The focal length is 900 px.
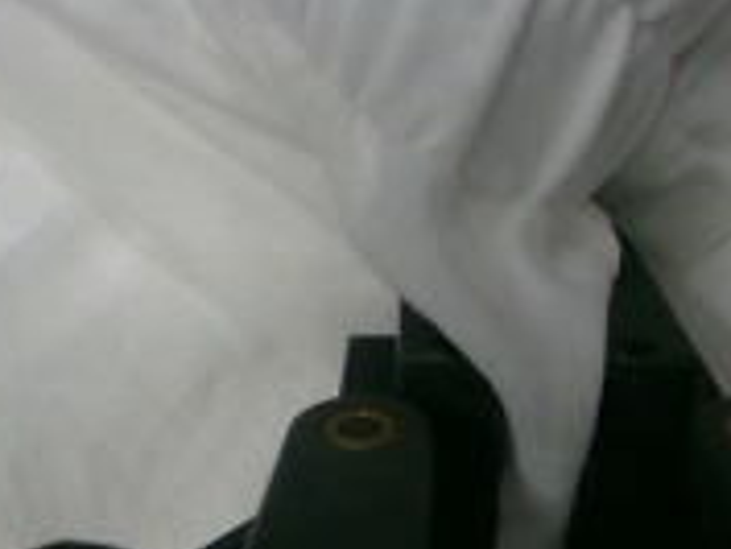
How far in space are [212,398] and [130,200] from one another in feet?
0.123

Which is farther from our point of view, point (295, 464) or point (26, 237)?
point (26, 237)

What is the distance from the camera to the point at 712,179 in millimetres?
111

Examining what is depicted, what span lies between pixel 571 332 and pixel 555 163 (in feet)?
0.062

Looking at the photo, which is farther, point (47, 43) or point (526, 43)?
point (47, 43)

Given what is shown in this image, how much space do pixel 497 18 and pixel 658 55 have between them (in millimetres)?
19

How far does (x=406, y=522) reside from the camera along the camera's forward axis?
0.062 metres

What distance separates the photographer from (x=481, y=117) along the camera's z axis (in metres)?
0.088

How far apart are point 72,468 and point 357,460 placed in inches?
3.29

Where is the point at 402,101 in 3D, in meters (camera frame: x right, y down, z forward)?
(0.004, -0.017, 0.090)

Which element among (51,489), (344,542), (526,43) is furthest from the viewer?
(51,489)

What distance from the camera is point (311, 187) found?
12.4 cm

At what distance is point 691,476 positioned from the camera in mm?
71

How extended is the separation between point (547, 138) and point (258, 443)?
6.9 centimetres

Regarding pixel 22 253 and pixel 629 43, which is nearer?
pixel 629 43

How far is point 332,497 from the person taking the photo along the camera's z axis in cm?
6.5

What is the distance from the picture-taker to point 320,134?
0.324ft

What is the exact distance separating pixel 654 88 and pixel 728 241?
0.032 meters

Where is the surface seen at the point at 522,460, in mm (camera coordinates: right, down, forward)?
(14, 17, 80)

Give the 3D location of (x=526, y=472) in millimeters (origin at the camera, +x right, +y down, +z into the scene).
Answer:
(15, 18, 80)

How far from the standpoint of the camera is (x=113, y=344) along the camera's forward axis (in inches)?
5.91

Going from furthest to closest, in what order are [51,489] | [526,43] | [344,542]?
[51,489]
[526,43]
[344,542]

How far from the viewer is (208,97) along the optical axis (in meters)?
0.126
